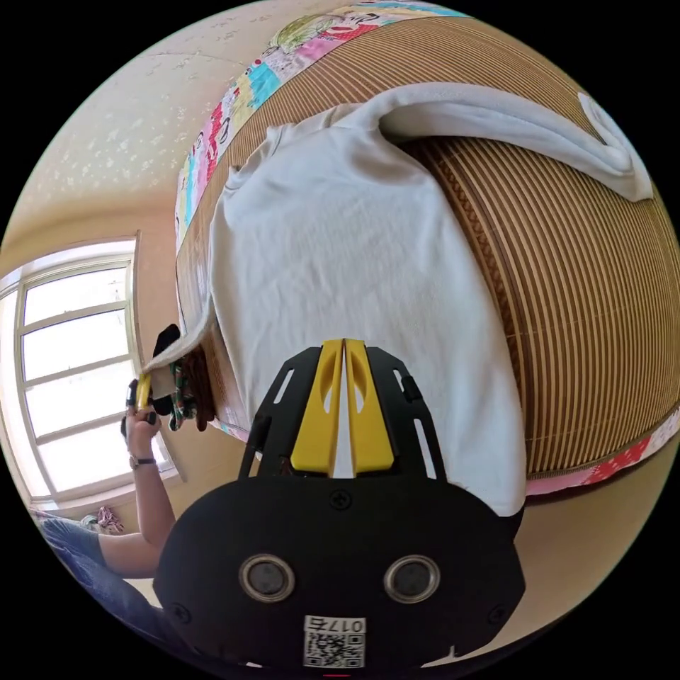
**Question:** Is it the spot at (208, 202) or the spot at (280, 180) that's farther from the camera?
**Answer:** spot at (208, 202)

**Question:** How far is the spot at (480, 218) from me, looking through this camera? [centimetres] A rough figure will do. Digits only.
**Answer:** 13

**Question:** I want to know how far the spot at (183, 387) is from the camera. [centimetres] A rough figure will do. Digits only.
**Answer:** 54

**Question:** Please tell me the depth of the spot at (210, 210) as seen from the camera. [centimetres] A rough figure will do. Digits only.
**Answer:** 43

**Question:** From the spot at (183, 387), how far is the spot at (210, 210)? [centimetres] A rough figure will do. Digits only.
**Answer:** 57

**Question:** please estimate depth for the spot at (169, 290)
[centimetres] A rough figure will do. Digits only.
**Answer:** 105

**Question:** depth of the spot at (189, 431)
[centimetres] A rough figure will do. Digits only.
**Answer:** 106

